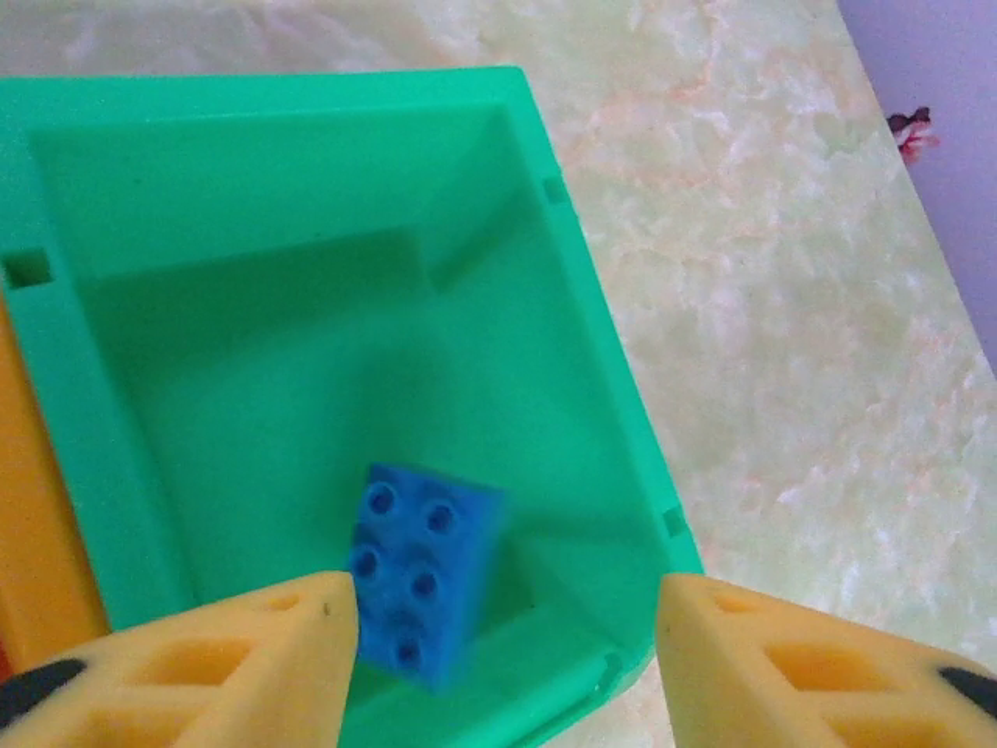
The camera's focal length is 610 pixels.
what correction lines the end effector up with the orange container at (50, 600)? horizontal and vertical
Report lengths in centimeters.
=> Left: 7.2cm / down: 0.6cm
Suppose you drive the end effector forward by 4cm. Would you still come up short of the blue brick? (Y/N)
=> Y
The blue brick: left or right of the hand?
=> Left
